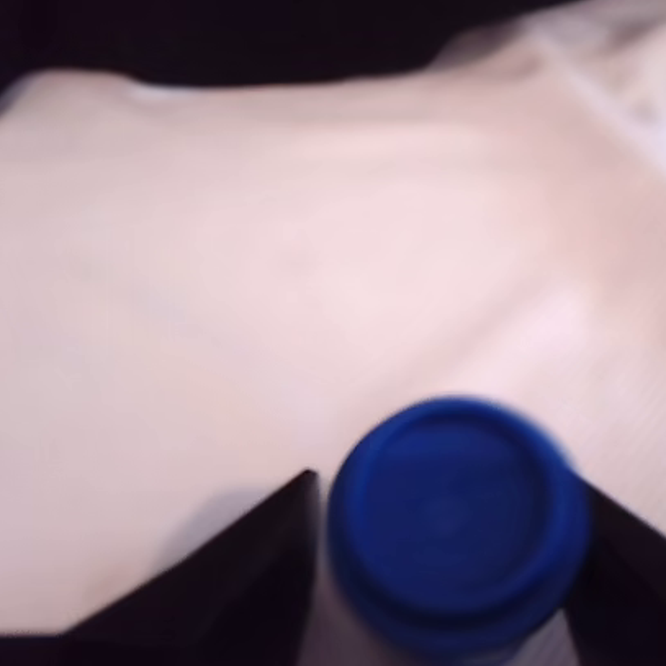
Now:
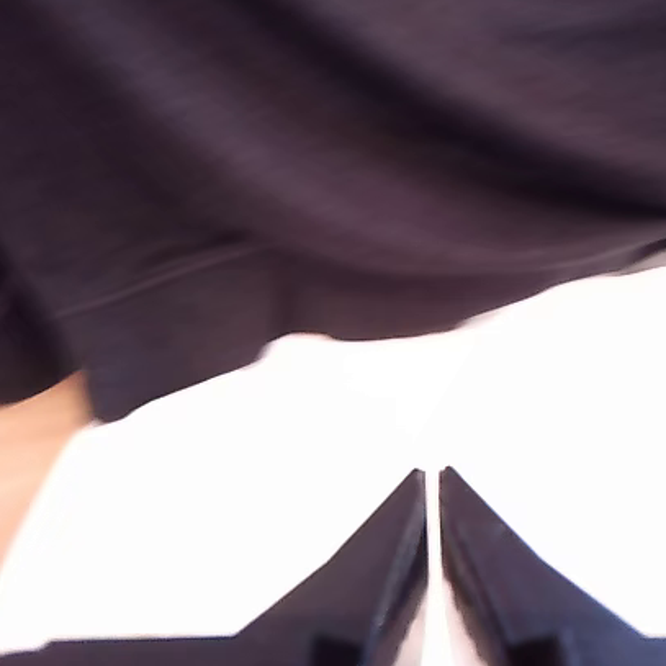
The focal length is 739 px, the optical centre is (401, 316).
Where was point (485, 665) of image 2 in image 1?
on the gripper
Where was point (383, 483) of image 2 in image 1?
[305, 399]
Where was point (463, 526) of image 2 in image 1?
on the gripper
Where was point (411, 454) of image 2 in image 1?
[362, 336]
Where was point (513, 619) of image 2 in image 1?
on the gripper
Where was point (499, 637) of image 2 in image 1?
on the gripper
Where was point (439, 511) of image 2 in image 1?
on the gripper
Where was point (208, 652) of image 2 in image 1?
on the gripper
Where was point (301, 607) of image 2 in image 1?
on the gripper
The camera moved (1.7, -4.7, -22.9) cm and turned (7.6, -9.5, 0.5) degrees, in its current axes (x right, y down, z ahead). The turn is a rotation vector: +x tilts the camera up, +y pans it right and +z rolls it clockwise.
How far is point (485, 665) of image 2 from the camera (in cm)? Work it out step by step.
In image 1: it moves with the camera, so can't triangulate
Depth ≈ 8.6 cm
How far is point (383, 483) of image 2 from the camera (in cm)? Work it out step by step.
In image 1: (305, 399)
Lens distortion: small
With the camera's turn undone = (305, 399) rotated by (-7.6, 9.5, -0.5) degrees = (429, 500)
Disparity in x = 429 - 383 = 46 px
Pixels from centre = 429 - 401 = 28 px
Depth = (focal length × move right - pixels from centre × move ahead) / disparity = (739 × 1.7 - 28 × (-22.9)) / 46 = (1256.3 - (-641.2)) / 46 = 1897.5 / 46 = 41.2 cm
